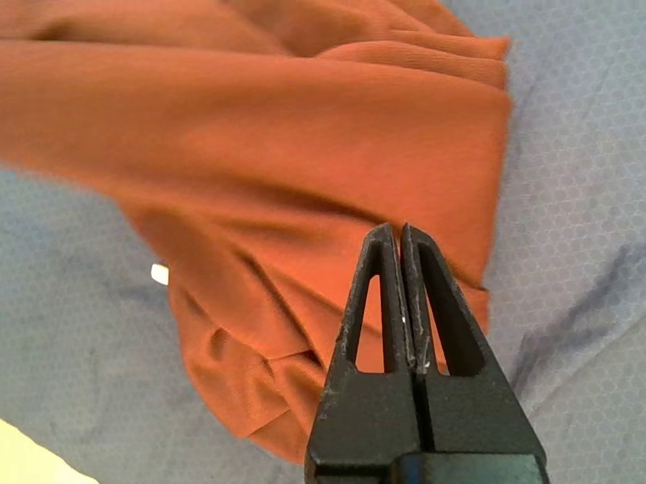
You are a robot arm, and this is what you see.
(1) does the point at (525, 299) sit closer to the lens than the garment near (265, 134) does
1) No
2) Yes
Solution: 1)
